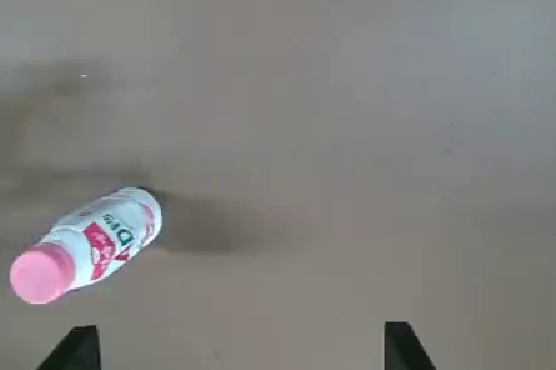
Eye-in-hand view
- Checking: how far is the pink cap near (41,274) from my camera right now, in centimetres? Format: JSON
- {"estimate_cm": 33.6}
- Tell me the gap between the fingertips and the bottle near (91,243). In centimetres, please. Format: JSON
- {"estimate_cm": 26.2}
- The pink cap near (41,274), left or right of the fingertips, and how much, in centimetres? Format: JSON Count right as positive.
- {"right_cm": -15.4}
